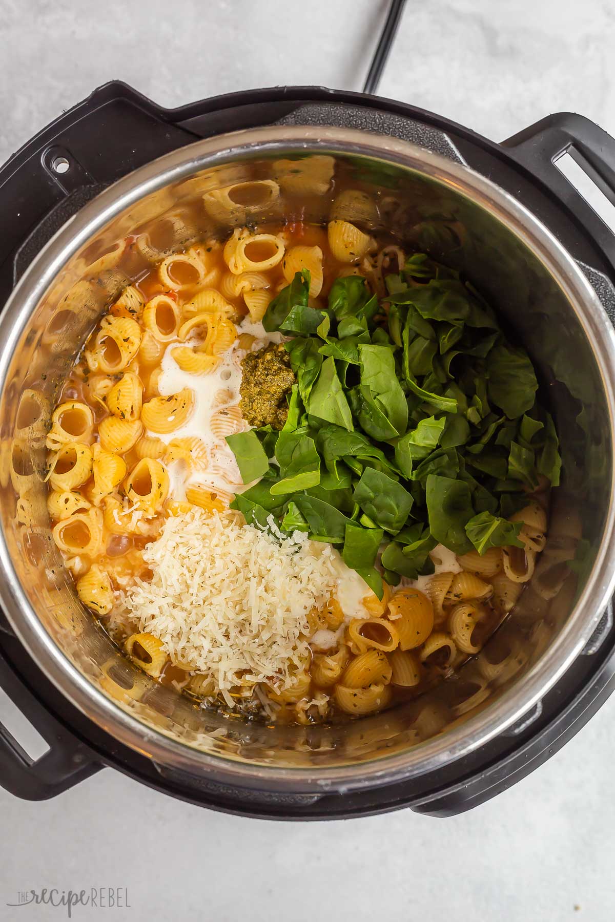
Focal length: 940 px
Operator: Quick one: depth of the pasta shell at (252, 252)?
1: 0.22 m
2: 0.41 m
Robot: 2
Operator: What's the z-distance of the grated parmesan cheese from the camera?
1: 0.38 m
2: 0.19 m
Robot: 1
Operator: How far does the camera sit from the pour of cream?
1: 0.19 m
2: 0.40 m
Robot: 2
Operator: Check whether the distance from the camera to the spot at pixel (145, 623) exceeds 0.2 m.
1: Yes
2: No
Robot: 1
